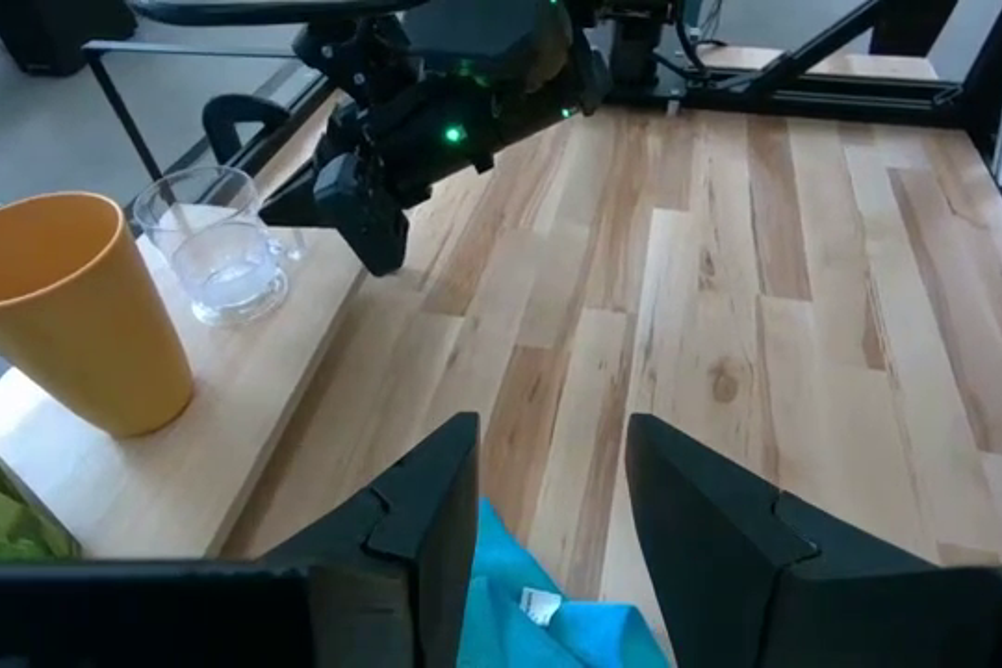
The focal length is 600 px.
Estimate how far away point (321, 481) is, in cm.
38.4
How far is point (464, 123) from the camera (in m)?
0.309
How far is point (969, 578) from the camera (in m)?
0.039
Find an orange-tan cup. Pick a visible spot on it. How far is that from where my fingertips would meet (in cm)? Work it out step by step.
Where the fingertips would meet: at (564, 444), depth ≈ 11.0 cm
Orange-tan cup: at (62, 253), depth ≈ 31.5 cm
Forward = object depth − fingertip depth = 31.5 − 11.0 = 20.5 cm
Right of the fingertips ≈ -24.7 cm
Down from the fingertips ≈ -6.5 cm
Straight-line distance = √(forward² + right² + down²) = √(20.5² + (-24.7)² + (-6.5)²) = 32.8 cm
